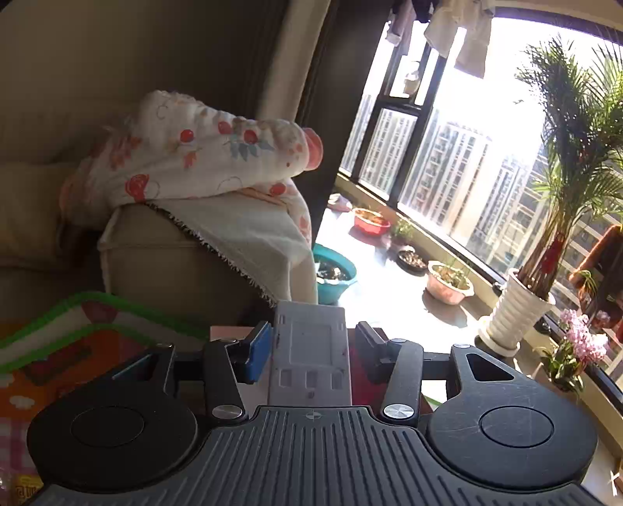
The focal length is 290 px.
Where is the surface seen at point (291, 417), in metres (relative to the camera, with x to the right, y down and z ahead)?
(-0.005, 0.037, 0.060)

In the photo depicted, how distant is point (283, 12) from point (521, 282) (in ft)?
5.047

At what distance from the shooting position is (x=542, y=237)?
1.156 metres

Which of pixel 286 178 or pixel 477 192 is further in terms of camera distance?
pixel 477 192

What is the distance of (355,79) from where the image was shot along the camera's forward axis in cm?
78.2

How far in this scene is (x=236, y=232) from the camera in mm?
305

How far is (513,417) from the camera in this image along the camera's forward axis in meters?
0.047

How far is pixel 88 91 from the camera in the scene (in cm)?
64.3

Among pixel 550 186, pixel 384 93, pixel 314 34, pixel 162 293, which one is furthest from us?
pixel 384 93

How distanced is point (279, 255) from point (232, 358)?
0.686 feet

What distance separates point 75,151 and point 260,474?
2.982 feet

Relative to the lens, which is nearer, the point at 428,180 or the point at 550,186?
the point at 550,186

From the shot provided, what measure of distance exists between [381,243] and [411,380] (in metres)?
2.246

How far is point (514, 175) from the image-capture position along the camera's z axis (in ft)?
5.496

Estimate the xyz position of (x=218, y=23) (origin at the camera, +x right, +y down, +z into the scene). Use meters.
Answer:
(-0.326, -0.815, 0.730)

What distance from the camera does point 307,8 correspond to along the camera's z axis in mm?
468

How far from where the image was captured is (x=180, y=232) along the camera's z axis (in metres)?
0.279

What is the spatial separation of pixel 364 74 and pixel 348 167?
8.320 ft

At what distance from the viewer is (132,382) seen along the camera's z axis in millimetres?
62

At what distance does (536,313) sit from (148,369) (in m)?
1.623

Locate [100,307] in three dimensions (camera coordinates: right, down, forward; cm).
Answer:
(-23.5, 5.6, 25.8)

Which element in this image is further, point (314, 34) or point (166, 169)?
point (314, 34)

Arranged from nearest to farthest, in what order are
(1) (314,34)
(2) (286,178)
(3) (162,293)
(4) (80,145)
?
(3) (162,293) < (2) (286,178) < (1) (314,34) < (4) (80,145)
